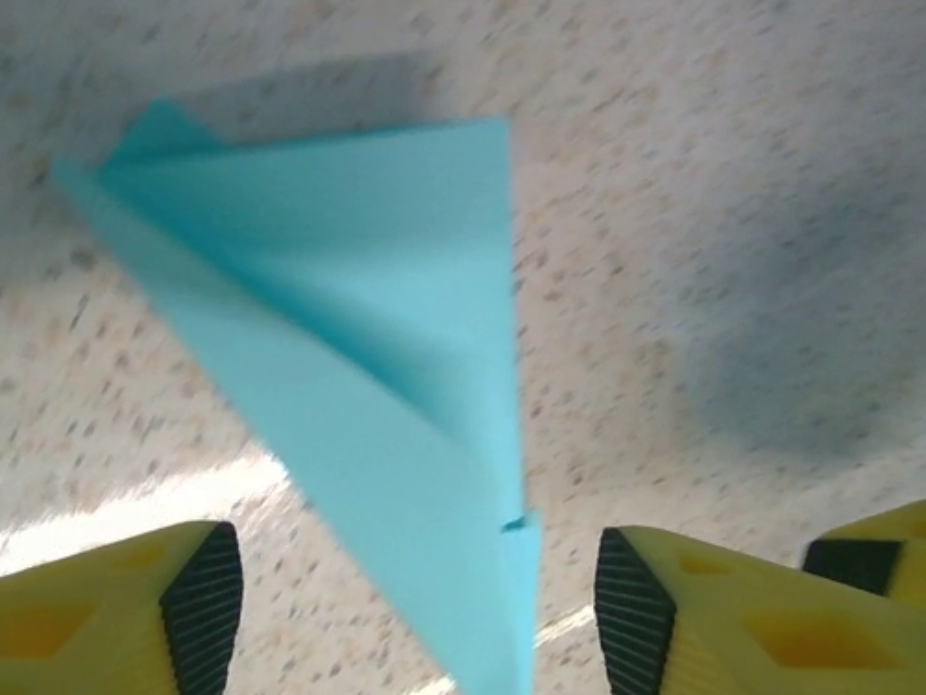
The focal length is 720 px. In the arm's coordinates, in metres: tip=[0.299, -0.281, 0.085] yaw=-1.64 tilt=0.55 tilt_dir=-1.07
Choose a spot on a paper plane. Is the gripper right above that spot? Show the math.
Paper plane: pixel (353, 350)
Spot straight below the gripper: (271, 398)
Gap right in the picture ≈ 0.017 m
Gap up in the picture ≈ 0.010 m
Picture right, in the arm's axes = (cos(yaw), sin(yaw)) = (cos(-1.64), sin(-1.64)) = (-0.069, -0.998)
Picture up, in the arm's axes = (-sin(yaw), cos(yaw)) = (0.998, -0.069)
Move = gap right × picture right + gap up × picture up = 0.017 × (-0.069, -0.998) + 0.010 × (0.998, -0.069) = (0.009, -0.018) m
Target = tip + move = (0.299, -0.281) + (0.009, -0.018) = (0.308, -0.299) m
Distance to move = √(0.009² + (-0.018)²) = 0.02012 m
Lined up (within 0.02 m)? 0.02012 ≥ 0.02, so no
